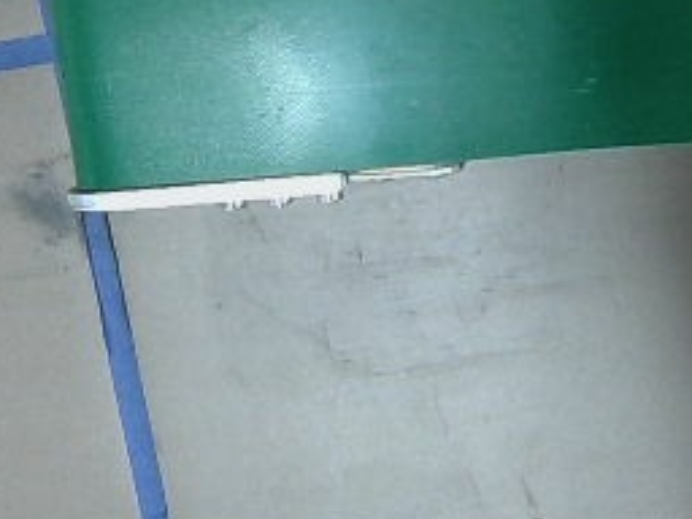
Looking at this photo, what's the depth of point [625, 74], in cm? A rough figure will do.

I'd estimate 34 cm.

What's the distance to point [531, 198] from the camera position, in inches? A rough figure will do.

Maybe 17 in.

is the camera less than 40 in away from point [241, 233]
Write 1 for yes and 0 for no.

1

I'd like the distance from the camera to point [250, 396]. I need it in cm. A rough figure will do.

Depth: 46 cm.

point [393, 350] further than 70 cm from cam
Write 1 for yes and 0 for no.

0

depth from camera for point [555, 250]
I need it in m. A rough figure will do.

Looks like 0.43 m.

